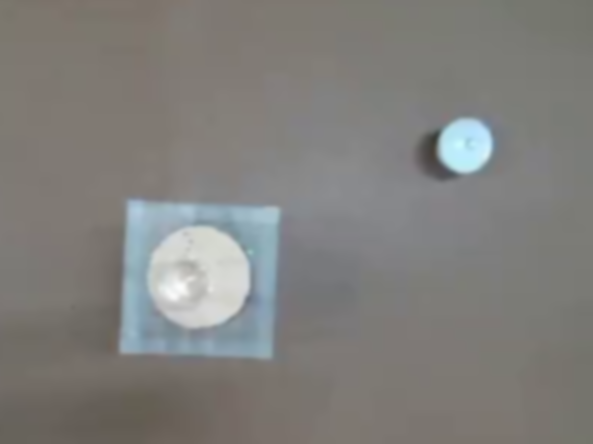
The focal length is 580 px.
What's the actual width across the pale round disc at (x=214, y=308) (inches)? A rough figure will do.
3in

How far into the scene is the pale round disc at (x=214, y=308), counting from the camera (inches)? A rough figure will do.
18in

